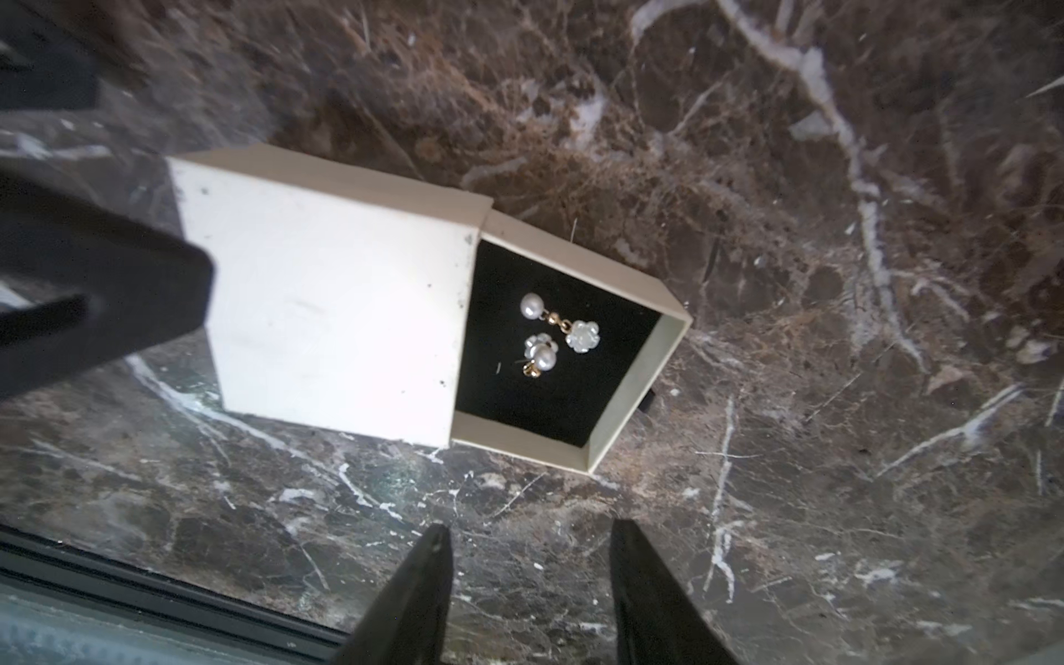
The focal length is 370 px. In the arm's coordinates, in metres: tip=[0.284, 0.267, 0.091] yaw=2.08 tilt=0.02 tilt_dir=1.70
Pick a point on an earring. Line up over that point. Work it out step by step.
Earring: at (582, 331)
Going straight down, the gripper lands at: (530, 365)
Error right in the image ≈ 0.018 m
Error up in the image ≈ 0.029 m
Image right, in the arm's axes = (cos(yaw), sin(yaw)) = (cos(2.08), sin(2.08)) = (-0.487, 0.873)
Image up, in the arm's axes = (-sin(yaw), cos(yaw)) = (-0.873, -0.487)
Move = error right · image right + error up · image up = 0.018 · (-0.487, 0.873) + 0.029 · (-0.873, -0.487) = (-0.034, 0.002) m
Target = tip + move = (0.284, 0.267) + (-0.034, 0.002) = (0.250, 0.269) m
Length of the move = √((-0.034)² + 0.002²) = 0.034 m
Lined up to begin with (within 0.02 m)? 0.034 ≥ 0.02, so no
